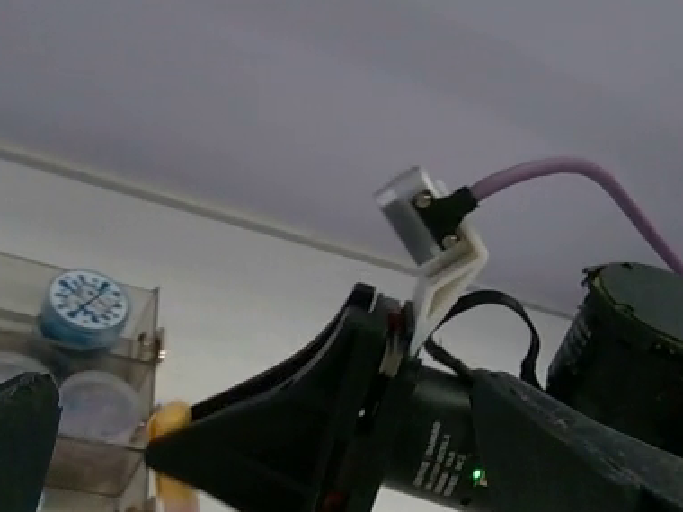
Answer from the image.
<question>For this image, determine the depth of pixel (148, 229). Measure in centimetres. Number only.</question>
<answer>72.3</answer>
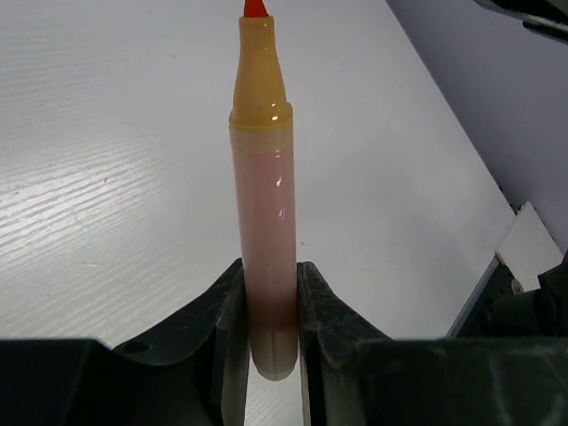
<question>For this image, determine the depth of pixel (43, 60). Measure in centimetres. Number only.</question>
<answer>28.0</answer>
